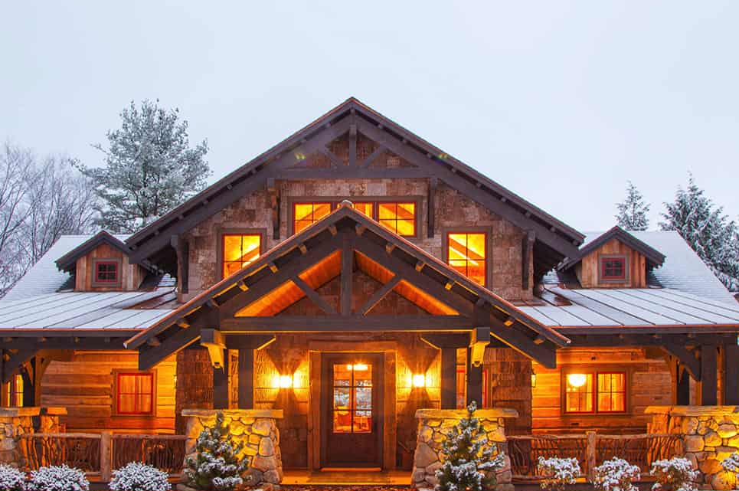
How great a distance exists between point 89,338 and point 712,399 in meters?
11.4

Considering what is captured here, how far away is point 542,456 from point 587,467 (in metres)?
1.07

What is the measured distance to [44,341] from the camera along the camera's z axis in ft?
45.6

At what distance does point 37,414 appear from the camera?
14250 millimetres

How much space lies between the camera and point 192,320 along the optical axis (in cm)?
1243

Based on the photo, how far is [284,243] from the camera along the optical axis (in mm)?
11936

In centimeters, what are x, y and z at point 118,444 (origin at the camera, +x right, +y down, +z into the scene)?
(-465, 368, 1378)

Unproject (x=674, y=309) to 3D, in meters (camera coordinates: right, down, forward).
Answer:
(6.00, 1.25, 14.95)

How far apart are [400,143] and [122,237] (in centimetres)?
2110

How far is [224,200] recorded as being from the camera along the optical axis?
1607 centimetres

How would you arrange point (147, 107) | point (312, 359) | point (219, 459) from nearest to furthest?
point (219, 459)
point (312, 359)
point (147, 107)

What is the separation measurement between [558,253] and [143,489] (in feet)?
31.3

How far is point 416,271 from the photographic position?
12.3 metres

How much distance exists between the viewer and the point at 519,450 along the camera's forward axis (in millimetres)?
13406

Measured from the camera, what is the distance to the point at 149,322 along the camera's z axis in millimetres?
14469

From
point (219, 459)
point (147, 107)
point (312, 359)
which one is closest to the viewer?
point (219, 459)

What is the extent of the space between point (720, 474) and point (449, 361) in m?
4.97

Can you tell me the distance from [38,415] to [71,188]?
25158mm

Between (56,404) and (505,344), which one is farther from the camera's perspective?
(56,404)

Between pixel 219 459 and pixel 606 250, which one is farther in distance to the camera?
pixel 606 250

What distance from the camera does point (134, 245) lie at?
52.8 ft

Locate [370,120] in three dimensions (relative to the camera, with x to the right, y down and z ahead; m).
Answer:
(0.01, -2.67, 16.09)

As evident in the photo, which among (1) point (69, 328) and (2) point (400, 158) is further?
(2) point (400, 158)
